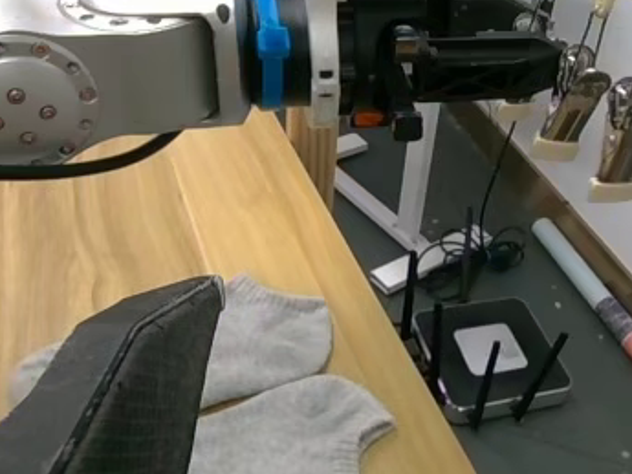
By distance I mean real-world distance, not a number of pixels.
Prompt: How far is the point at (193,260) away from the point at (217,46)?
Response: About 10.1 inches, straight-line.

Prompt: Check if the point at (416,454) is closer to camera than the point at (409,72).
Response: No

Prompt: How far is the point at (193,260) from me, looking through this camera?
Response: I'd estimate 19.8 inches.

Prompt: distance camera the point at (350,374)
Response: The point at (350,374) sits about 16.9 inches away.

